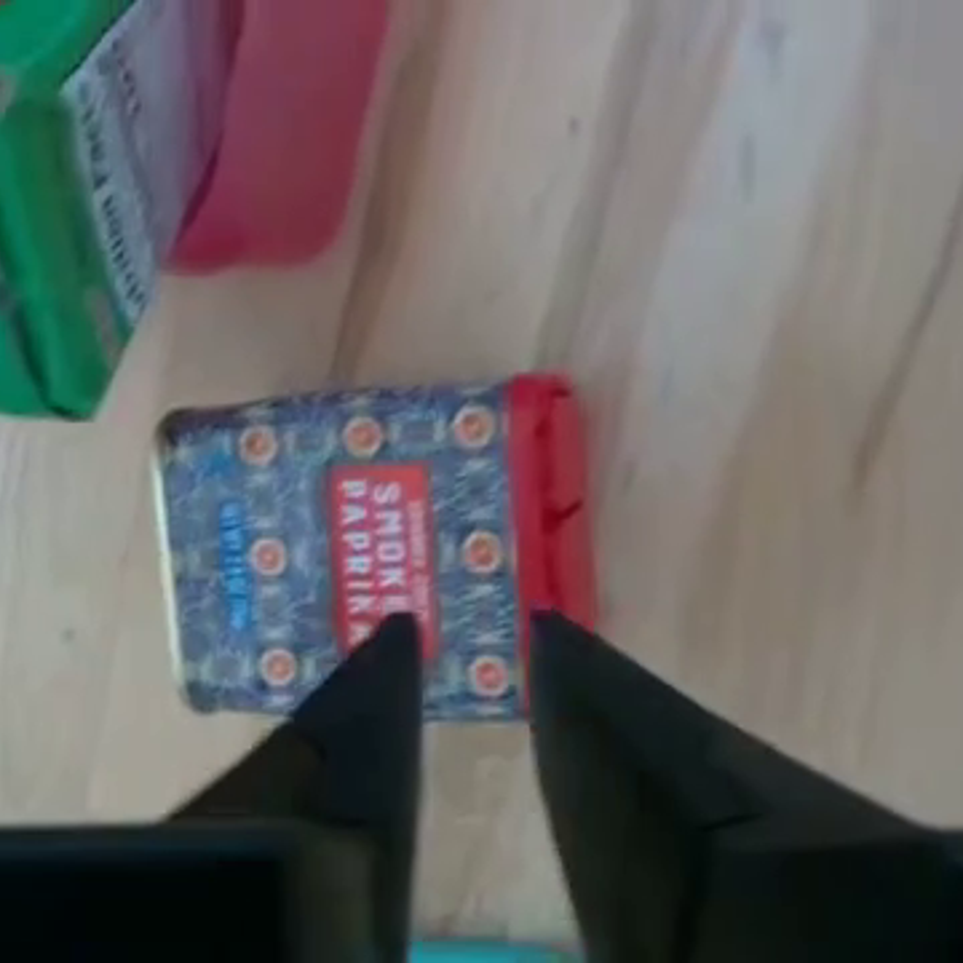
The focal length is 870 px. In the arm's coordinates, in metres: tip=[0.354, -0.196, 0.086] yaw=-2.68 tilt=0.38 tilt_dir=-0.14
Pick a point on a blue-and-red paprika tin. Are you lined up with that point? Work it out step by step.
Blue-and-red paprika tin: pixel (359, 547)
Spot straight below the gripper: (534, 556)
Gap right in the picture ≈ -0.035 m
Gap up in the picture ≈ -0.001 m
Picture right, in the arm's axes = (cos(yaw), sin(yaw)) = (cos(-2.68), sin(-2.68)) = (-0.895, -0.445)
Picture up, in the arm's axes = (-sin(yaw), cos(yaw)) = (0.445, -0.895)
Move = gap right · picture right + gap up · picture up = -0.035 · (-0.895, -0.445) + (-0.001) · (0.445, -0.895) = (0.031, 0.016) m
Goal = tip + move = (0.354, -0.196) + (0.031, 0.016) = (0.385, -0.180) m
Length of the move = √(0.031² + 0.016²) = 0.035 m
Lined up (within 0.02 m)? 0.035 ≥ 0.02, so no
